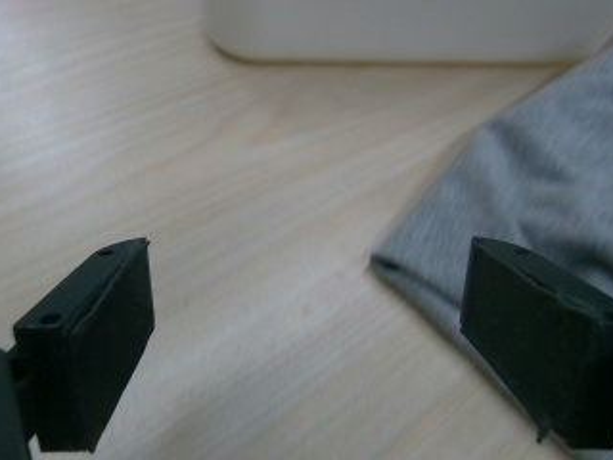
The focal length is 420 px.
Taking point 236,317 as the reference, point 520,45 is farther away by 0.113 m.
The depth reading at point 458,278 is 0.152 m.
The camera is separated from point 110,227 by 0.158 m.
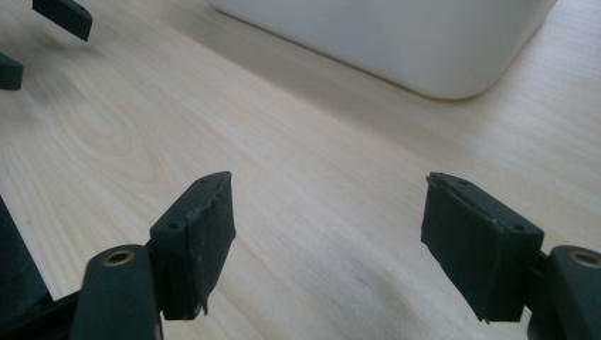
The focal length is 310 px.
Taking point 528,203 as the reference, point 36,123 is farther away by 0.060 m.
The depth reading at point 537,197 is 0.146 m.
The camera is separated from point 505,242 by 0.066 m.
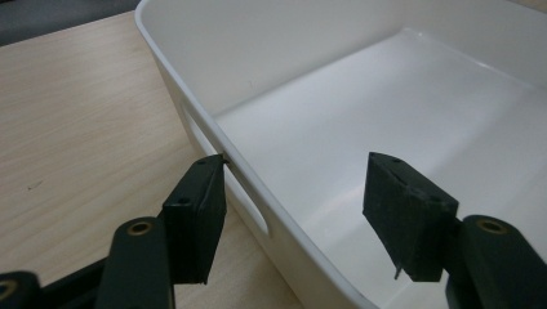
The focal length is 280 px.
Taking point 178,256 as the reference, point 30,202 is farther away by 0.106 m.
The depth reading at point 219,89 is 0.210 m.
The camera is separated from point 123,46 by 0.284 m.
